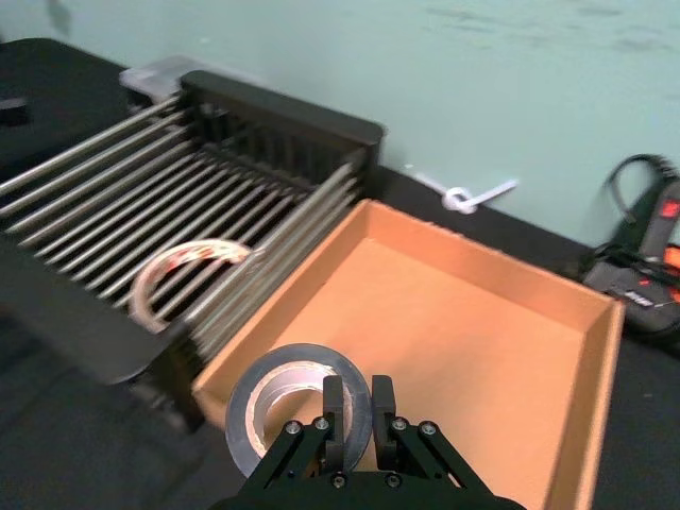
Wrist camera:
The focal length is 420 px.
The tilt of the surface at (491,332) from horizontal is 1 deg.
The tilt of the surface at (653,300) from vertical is 50 deg.
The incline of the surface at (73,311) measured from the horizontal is 2 deg.
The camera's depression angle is 45 deg.
